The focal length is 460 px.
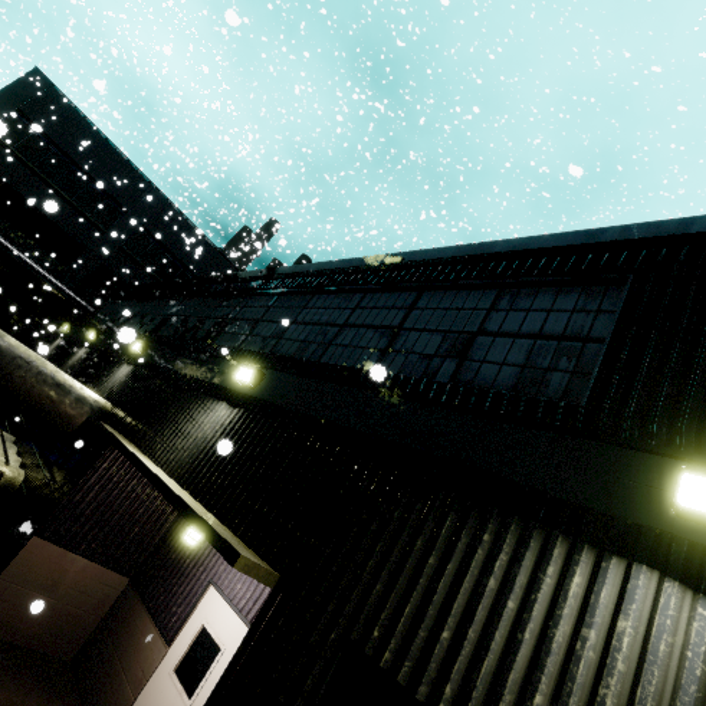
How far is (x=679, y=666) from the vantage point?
7.82 ft

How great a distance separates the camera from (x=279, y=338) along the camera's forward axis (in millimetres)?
7949

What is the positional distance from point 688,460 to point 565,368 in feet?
4.27

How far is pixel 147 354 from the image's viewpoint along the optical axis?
1150cm

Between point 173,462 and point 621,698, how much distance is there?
6.11 m

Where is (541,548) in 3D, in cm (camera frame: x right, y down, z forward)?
(126, 128, 313)

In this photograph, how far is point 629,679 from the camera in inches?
97.5

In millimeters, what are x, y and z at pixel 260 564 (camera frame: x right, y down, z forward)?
(-805, 1845, 4292)

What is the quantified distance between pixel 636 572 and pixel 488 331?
2.69 meters

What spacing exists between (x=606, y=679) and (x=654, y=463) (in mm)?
1268

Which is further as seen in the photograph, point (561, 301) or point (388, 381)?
point (388, 381)

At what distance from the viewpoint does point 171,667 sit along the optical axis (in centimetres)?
736

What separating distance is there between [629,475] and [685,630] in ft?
2.89

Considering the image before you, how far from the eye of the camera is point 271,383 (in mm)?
6810

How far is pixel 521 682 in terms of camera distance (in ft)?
9.07

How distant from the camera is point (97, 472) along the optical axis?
889 centimetres

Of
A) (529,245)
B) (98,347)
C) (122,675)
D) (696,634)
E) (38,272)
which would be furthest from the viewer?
(38,272)

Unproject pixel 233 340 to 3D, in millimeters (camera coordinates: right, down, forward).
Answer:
(-2330, -301, 9158)

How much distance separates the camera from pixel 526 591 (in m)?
3.03

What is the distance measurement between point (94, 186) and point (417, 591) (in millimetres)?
29689

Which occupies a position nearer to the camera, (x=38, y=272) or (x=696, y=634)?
(x=696, y=634)

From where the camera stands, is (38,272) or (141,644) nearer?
(141,644)

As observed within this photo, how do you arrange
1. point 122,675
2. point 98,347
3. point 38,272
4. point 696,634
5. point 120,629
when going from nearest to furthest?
point 696,634
point 122,675
point 120,629
point 98,347
point 38,272
